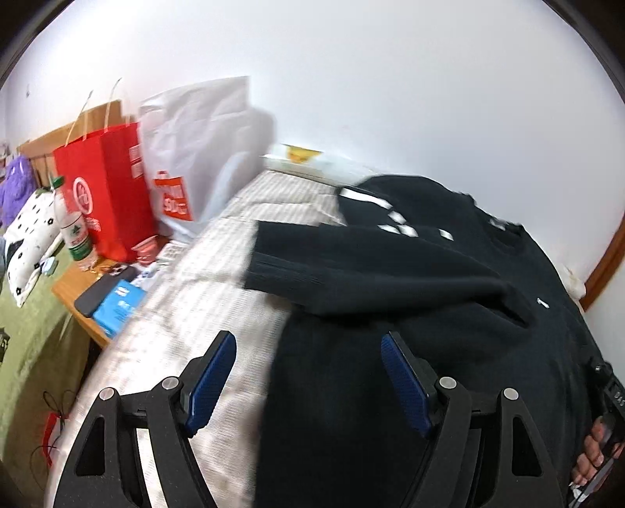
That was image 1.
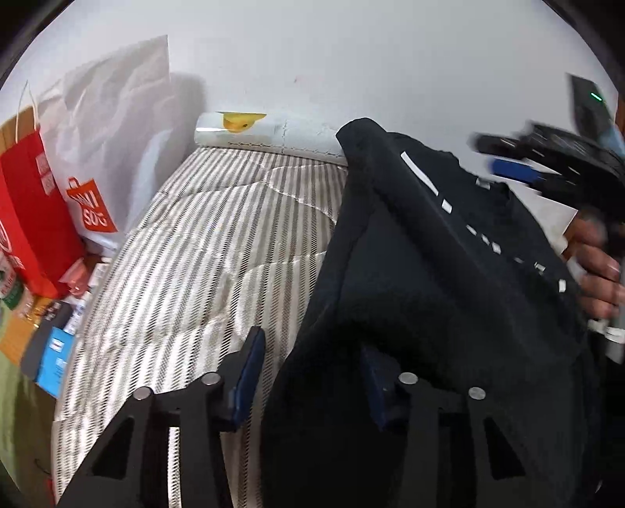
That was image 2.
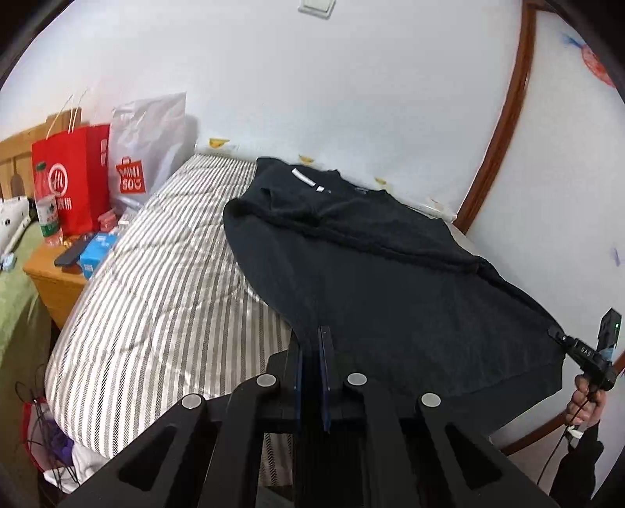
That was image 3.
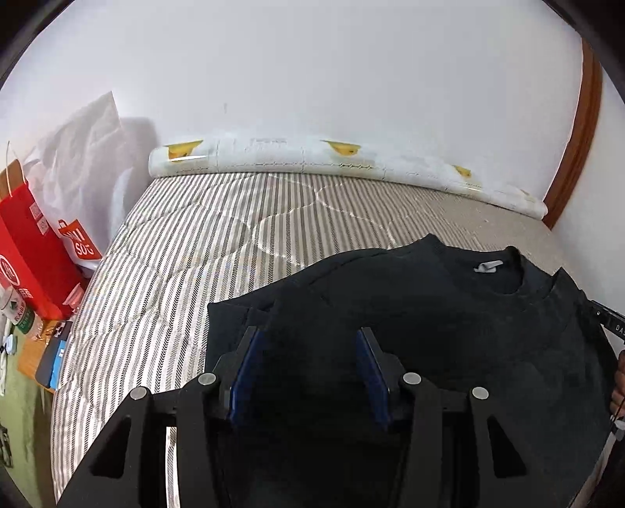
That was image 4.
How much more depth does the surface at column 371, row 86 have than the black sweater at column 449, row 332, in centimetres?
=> 12.0
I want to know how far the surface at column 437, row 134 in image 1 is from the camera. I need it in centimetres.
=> 32.3
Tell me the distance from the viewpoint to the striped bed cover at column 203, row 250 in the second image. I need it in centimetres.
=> 15.5
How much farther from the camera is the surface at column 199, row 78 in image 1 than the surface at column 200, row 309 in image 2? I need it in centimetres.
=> 20.1
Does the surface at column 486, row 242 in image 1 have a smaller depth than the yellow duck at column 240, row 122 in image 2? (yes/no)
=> no
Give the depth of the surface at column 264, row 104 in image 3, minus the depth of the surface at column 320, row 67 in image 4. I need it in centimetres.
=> 25.7
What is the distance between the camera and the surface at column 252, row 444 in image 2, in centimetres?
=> 8.6
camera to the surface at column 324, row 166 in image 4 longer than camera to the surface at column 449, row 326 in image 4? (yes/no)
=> yes
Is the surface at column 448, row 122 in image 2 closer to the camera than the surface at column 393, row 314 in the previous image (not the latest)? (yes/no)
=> no
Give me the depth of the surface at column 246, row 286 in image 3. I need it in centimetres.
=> 23.5
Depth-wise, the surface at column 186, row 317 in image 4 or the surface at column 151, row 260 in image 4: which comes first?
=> surface at column 186, row 317 in image 4
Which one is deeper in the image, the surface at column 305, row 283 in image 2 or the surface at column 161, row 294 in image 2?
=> surface at column 305, row 283 in image 2
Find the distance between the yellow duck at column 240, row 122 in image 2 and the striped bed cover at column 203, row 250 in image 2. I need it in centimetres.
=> 18.7
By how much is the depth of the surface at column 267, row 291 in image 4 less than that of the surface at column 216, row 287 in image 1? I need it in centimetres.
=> 2.7
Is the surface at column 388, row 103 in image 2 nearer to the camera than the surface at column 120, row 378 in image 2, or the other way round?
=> surface at column 120, row 378 in image 2
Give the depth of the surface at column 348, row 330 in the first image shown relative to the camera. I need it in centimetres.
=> 17.0
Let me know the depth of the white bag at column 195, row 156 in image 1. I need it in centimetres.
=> 32.1
